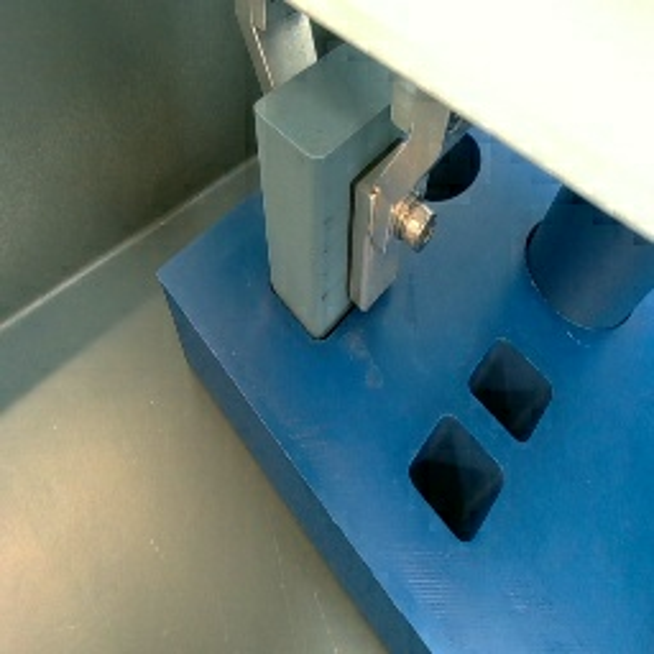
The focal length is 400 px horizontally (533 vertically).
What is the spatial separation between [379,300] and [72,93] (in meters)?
0.150

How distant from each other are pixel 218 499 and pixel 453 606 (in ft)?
0.311

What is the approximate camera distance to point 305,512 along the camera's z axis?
13.4 centimetres

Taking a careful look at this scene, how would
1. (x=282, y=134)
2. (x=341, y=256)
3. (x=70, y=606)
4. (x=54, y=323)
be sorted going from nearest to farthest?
1. (x=282, y=134)
2. (x=341, y=256)
3. (x=70, y=606)
4. (x=54, y=323)

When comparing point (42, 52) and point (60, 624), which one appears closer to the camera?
point (60, 624)

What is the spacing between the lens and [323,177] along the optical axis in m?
0.098

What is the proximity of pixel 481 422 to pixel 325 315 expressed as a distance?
57 mm

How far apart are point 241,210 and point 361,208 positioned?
7.0 cm

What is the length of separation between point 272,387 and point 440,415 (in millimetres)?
54

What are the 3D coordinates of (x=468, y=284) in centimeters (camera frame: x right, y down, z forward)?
(5.6, -1.2, 14.9)

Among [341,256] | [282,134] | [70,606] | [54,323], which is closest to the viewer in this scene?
[282,134]

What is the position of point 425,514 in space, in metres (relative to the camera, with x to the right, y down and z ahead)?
(0.030, 0.040, 0.114)

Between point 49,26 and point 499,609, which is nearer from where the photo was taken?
point 499,609

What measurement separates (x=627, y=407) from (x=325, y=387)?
0.100m

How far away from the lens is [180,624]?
142 mm

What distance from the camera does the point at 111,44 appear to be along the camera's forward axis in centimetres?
17.5

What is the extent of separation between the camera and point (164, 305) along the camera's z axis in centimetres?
19.7

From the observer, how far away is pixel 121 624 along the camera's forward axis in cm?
14.1

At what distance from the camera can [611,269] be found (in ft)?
0.411

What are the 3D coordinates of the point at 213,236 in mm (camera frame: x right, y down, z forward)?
(-42, -27, 158)

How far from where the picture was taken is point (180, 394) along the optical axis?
178 mm

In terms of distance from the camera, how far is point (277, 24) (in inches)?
4.51
